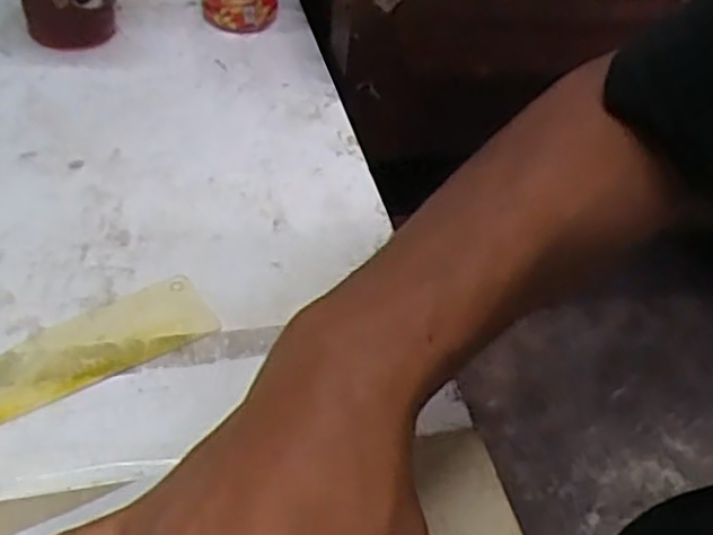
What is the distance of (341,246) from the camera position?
42.4cm

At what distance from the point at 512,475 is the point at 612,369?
32.3 centimetres

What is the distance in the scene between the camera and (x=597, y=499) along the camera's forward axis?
45.52 inches

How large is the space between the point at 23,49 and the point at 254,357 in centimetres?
33.2

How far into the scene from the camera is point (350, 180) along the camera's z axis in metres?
0.475

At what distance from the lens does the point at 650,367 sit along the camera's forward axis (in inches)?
54.70

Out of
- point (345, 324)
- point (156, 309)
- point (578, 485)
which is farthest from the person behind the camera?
point (578, 485)

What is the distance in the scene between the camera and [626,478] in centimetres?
119.1

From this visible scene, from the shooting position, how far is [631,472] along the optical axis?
1198 mm

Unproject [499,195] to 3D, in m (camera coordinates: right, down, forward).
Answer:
(0.055, -0.028, 0.309)

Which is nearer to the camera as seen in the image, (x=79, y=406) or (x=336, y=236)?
(x=79, y=406)

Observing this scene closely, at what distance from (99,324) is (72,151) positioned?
14.8 cm

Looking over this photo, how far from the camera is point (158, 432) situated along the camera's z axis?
335 mm

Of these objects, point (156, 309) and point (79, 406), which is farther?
point (156, 309)

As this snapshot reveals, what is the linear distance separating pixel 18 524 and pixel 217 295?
0.140 meters

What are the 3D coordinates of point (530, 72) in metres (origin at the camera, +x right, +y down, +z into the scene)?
(0.125, -0.139, 0.573)

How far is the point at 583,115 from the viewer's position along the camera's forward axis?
0.333 m

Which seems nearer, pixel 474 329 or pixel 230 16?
pixel 474 329

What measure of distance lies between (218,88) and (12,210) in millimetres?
177

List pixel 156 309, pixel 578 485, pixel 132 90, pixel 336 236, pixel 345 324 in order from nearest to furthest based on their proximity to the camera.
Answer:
pixel 345 324 → pixel 156 309 → pixel 336 236 → pixel 132 90 → pixel 578 485

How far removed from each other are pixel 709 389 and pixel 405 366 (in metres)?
1.257

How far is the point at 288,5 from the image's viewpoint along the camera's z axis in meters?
0.639

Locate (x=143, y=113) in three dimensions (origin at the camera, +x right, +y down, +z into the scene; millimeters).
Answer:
(-137, -100, 517)
